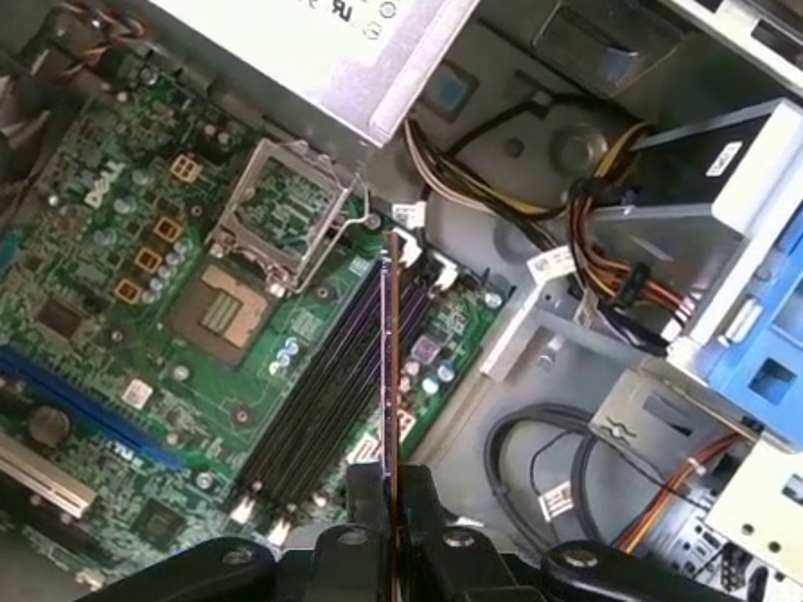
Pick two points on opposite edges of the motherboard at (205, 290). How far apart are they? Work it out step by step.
Physical size ≈ 24.4 cm
Edge pixels: (52, 558), (291, 142)
Apparent size = sqrt((291 - 52)^2 + (558 - 142)^2) = 480 px
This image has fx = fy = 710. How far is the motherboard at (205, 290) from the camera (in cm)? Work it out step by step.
Depth = focal length * physical size / apparent size = 710 * 24.4 / 480 = 36.1 cm
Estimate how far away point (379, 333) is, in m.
0.35
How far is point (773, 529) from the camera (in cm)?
21.3
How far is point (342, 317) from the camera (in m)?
0.35
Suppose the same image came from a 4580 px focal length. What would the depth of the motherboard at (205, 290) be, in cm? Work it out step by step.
Depth = focal length * physical size / apparent size = 4580 * 24.4 / 480 = 232.8 cm
